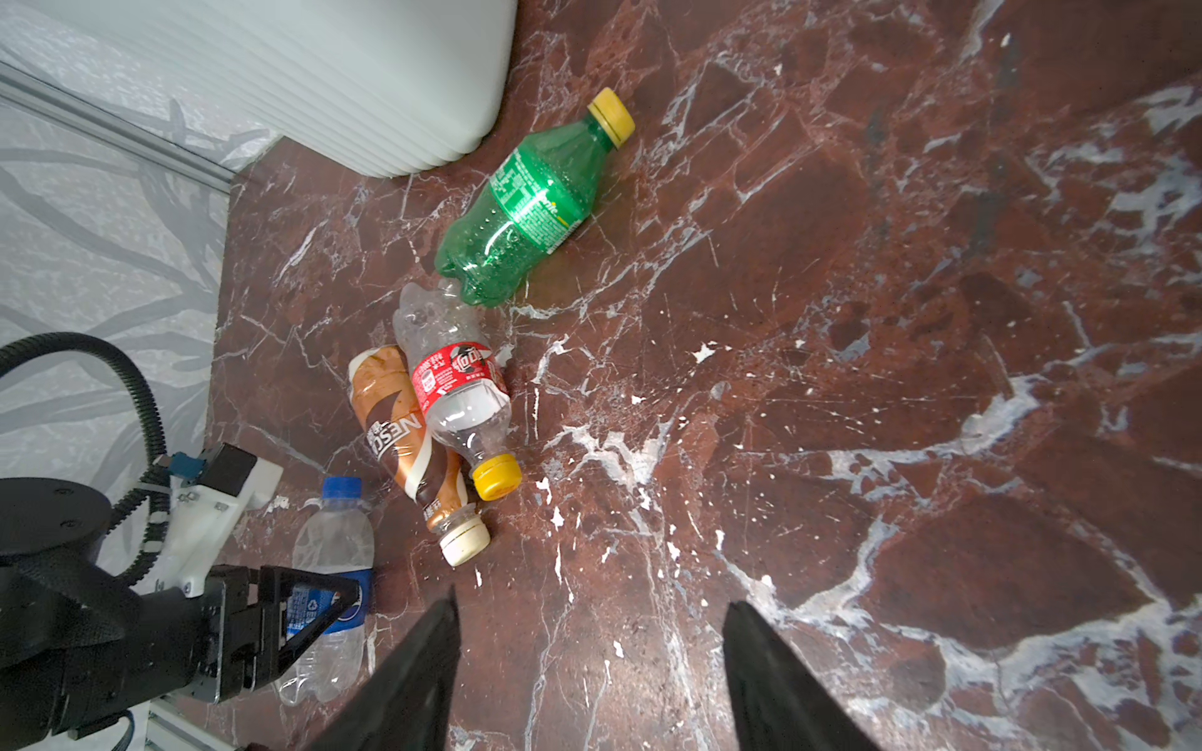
(1) Measured from the camera, what are the coordinates of the dimpled green bottle along x right, y down, z forward? Please use centimeters.
Solution: (-3.1, -10.6, 26.7)
